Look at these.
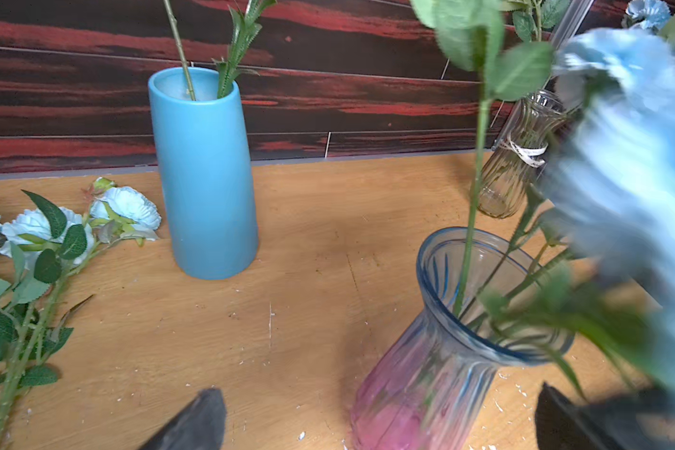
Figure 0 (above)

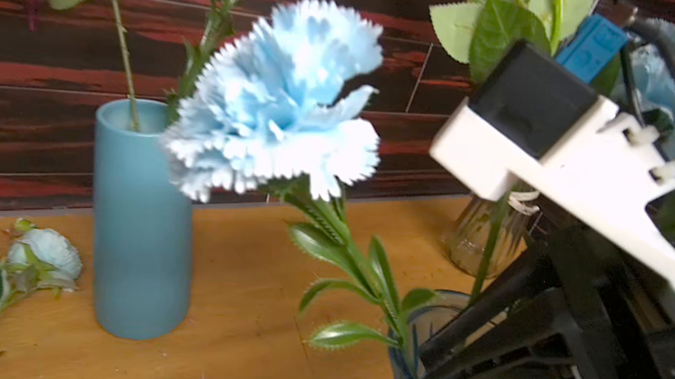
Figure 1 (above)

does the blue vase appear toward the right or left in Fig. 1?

left

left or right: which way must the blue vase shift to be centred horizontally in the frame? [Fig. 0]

right

